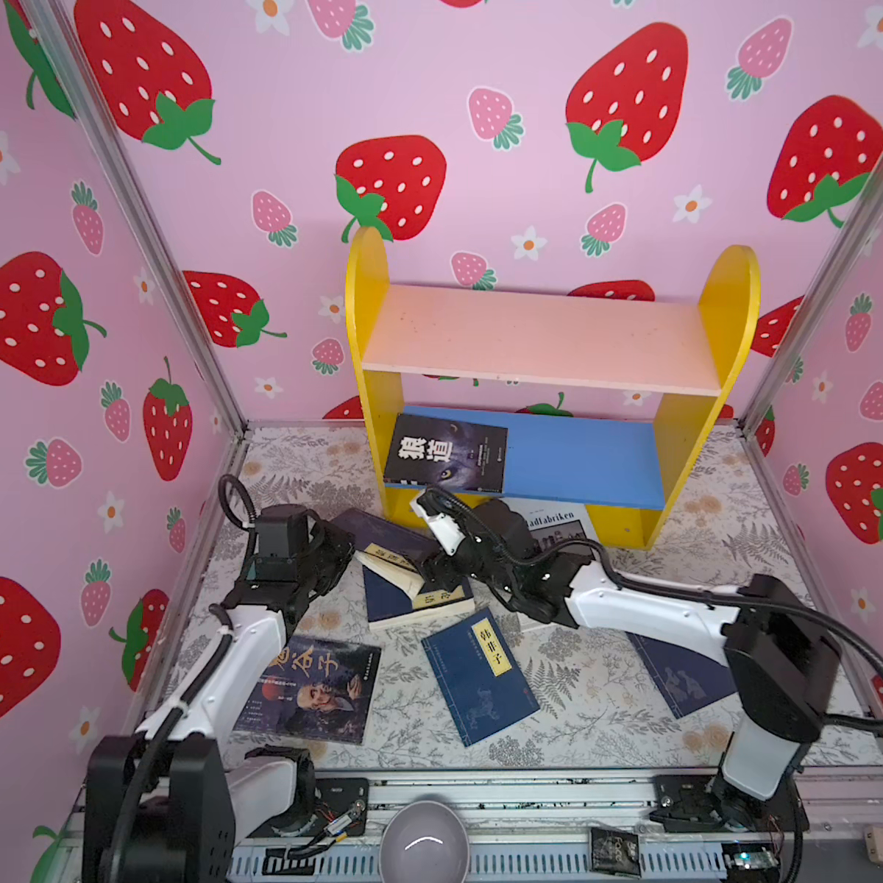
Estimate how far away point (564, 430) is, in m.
1.025
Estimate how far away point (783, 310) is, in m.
1.065
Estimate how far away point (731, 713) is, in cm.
83.7
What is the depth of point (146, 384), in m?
0.960
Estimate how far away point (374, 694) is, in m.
0.851
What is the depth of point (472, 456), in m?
0.973
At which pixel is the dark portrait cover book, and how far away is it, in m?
(321, 689), 0.849 m
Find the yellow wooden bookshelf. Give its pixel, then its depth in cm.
(395, 332), 79.3 cm
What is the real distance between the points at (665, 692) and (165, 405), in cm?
100.5
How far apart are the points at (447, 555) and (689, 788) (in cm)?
48.2
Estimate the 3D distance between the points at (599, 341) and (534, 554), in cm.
33.6
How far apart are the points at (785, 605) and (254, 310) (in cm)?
101.2
